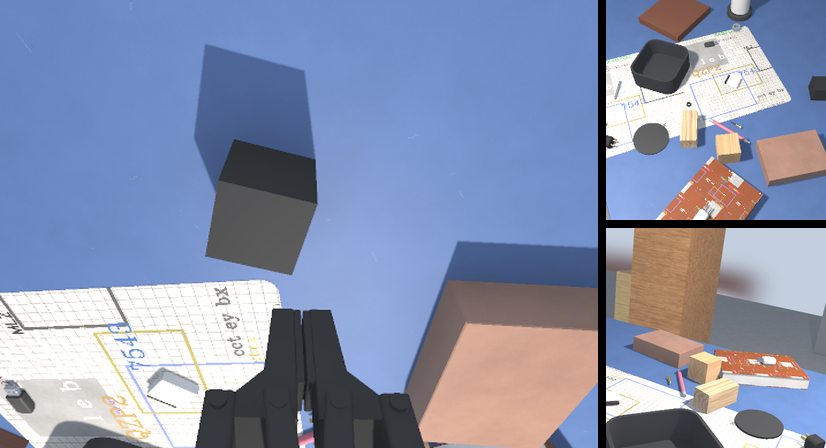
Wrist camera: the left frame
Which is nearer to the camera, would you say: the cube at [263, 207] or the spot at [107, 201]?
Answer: Of the cube at [263, 207] and the spot at [107, 201], the one in front from the camera's view is the cube at [263, 207].
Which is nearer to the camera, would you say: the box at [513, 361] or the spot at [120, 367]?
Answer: Of the box at [513, 361] and the spot at [120, 367], the one in front from the camera's view is the box at [513, 361].
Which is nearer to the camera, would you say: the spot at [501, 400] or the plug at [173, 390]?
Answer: Of the spot at [501, 400] and the plug at [173, 390], the one in front from the camera's view is the spot at [501, 400].
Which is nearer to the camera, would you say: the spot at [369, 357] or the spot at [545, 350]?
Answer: Of the spot at [369, 357] and the spot at [545, 350], the one in front from the camera's view is the spot at [545, 350].
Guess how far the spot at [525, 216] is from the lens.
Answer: The range from the camera to the spot at [525, 216] is 25.3 cm.
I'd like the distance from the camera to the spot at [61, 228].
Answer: The spot at [61, 228] sits 26.4 cm from the camera.
